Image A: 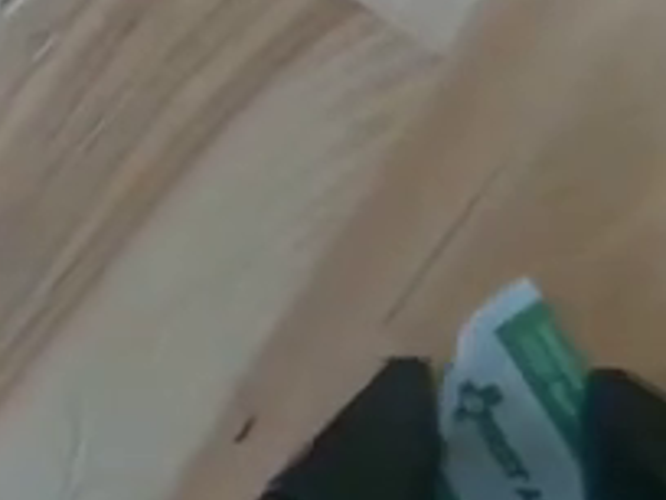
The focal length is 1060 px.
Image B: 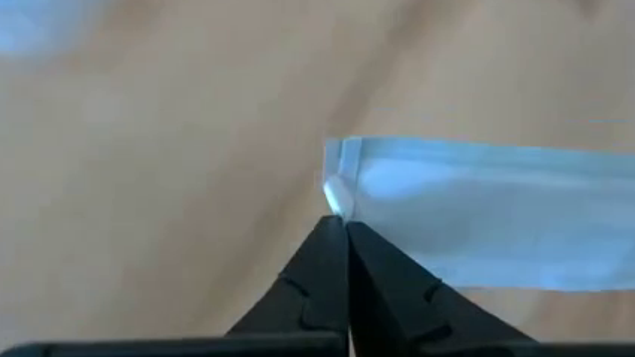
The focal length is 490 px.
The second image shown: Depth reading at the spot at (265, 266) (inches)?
6.9 inches
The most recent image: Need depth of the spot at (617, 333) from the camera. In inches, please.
7.5 inches
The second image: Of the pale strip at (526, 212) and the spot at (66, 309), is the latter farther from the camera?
Yes
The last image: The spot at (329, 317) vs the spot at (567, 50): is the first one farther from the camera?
No
